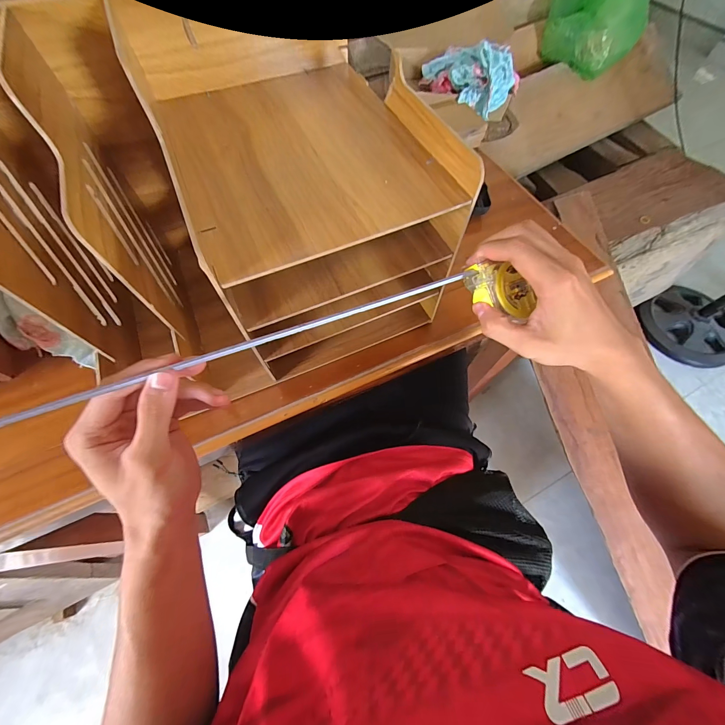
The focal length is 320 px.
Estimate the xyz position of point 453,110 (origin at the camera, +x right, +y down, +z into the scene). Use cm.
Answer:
(18.4, -51.3, 64.2)

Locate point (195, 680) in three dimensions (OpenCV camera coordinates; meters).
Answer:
(-0.143, 0.271, 0.269)

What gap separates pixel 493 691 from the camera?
0.176 m

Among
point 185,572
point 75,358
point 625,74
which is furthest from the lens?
point 625,74

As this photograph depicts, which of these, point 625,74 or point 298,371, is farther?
point 625,74

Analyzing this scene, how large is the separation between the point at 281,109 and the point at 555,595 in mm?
1244

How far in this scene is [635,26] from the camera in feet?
3.030

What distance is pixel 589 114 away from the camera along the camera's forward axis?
3.246 ft

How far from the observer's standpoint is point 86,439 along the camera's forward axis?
20.3cm

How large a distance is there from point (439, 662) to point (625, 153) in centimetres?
150.3

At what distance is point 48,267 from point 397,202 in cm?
34.6

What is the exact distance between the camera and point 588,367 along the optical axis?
268mm

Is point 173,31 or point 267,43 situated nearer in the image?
point 173,31

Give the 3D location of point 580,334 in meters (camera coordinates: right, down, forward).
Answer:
(0.175, -0.022, 0.253)

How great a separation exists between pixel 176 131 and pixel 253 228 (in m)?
0.168

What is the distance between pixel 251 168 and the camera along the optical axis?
0.988ft

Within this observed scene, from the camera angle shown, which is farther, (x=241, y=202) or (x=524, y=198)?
(x=524, y=198)

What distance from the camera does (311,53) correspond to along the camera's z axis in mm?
368

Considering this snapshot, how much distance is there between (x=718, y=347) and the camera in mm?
1197

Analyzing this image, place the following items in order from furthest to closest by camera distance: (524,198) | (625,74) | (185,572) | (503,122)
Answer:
(625,74), (503,122), (524,198), (185,572)

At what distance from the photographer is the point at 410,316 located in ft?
1.468

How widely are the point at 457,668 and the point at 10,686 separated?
4.269ft

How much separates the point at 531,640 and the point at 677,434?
0.695 feet
